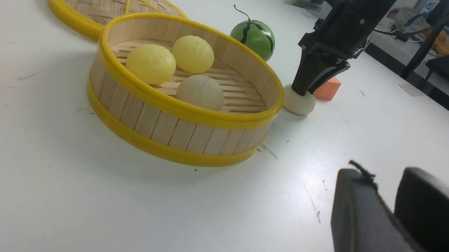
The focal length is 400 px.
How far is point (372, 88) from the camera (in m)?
0.831
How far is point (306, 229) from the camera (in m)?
0.404
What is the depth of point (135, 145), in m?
0.405
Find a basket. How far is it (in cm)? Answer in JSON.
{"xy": [188, 110], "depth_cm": 37.9}
